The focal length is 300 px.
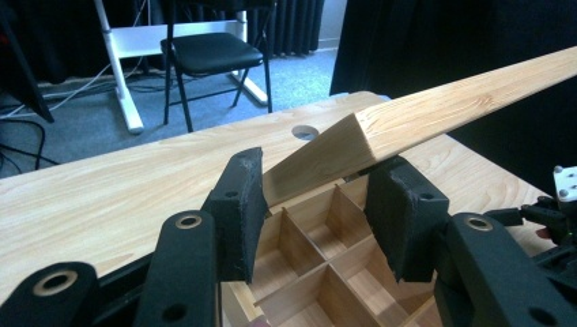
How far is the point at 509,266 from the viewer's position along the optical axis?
56 millimetres

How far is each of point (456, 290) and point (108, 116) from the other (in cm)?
179.1

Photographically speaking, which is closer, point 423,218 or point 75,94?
point 423,218

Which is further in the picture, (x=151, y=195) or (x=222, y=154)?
(x=222, y=154)

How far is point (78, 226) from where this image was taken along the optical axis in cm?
33.6

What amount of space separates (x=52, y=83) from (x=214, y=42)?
3.658 ft

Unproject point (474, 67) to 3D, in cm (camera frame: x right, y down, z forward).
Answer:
(76.0, -38.8, 118.7)

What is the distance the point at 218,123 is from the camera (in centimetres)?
157.2

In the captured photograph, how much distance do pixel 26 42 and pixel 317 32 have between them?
1.903 metres

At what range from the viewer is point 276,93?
1.896 metres

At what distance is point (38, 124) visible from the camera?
1419 millimetres

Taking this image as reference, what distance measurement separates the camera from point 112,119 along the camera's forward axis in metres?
1.523

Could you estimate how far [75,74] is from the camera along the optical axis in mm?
1753

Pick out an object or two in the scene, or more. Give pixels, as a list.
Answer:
- tea box lid [437,112]

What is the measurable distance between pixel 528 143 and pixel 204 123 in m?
1.403

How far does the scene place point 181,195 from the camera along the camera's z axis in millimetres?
388

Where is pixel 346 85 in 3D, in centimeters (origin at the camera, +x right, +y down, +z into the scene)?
(32.1, -42.2, 159.8)

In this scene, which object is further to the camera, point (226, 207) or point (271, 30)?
point (271, 30)
